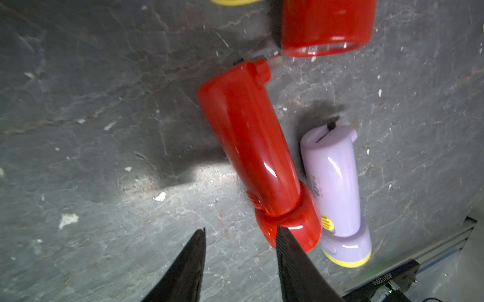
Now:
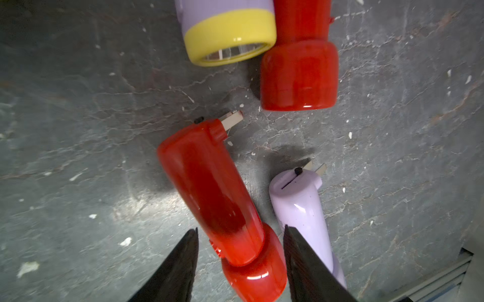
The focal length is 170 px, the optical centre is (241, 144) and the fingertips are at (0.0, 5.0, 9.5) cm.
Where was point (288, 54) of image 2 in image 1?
out of view
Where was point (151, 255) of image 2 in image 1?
[185, 211]
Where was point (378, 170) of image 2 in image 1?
[402, 132]
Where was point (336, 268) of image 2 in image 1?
[362, 224]
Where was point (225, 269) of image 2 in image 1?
[261, 219]
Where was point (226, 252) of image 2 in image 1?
[263, 203]
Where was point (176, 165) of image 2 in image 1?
[218, 107]
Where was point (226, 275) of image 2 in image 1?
[261, 226]
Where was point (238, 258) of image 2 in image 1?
[275, 209]
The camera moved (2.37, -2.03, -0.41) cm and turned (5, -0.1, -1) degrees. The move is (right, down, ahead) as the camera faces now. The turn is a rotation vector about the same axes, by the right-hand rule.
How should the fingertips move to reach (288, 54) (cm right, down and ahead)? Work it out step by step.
Same point in image 1: out of view, so can't triangulate
Depth by eye ≈ 9.0 cm
Right of the camera ≈ 2.5 cm
Down from the camera ≈ -4.5 cm
Offset = (right, down, depth) - fingertips = (2.5, -4.5, 9.0) - (0.0, 5.0, 9.5) = (2.5, -9.5, -0.5) cm
If I closed now, would that point be between the fingertips? no
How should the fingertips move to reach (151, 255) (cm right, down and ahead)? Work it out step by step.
Same point in image 1: (185, 211)
Lens distortion: small
With the camera's turn undone = (185, 211) rotated by (-5, 0.1, 1) degrees = (182, 228)
Shift in x = 182 - 151 = 31 px
Pixels from centre = 182 - 241 = -59 px
Depth = (focal length · move right - pixels from centre · move ahead) / shift = (170 · 2.37 - (-59) · (-0.41)) / 31 = (402.9 - 24.19) / 31 = 378.71 / 31 = 12.2 cm
Right of the camera ≈ -6.5 cm
Down from the camera ≈ 7.6 cm
Offset = (right, down, depth) - fingertips = (-6.5, 7.6, 12.2) - (0.0, 5.0, 9.5) = (-6.5, 2.6, 2.7) cm
If I closed now, would that point be between the fingertips? no
